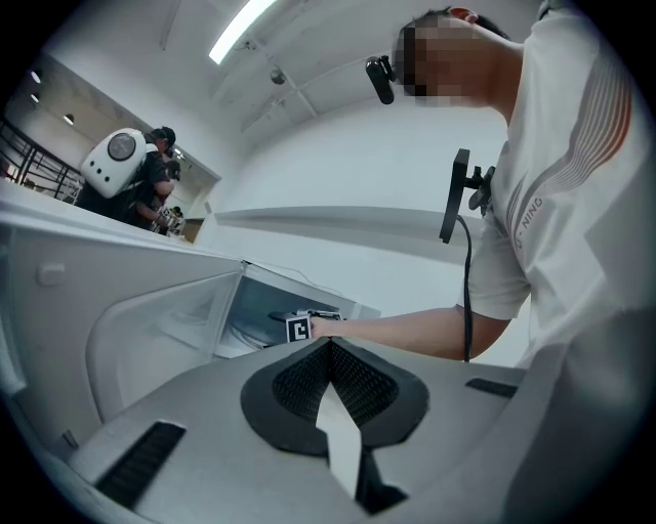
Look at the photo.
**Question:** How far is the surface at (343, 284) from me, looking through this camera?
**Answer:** 85 centimetres.

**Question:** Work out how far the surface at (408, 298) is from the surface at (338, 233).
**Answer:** 57 centimetres.

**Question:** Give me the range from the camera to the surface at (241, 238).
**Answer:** 164 centimetres.

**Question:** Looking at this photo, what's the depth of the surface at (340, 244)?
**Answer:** 95 centimetres.

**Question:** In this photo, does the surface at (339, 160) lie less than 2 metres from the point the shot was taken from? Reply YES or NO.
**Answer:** YES.

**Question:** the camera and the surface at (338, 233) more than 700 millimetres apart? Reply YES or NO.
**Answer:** YES.

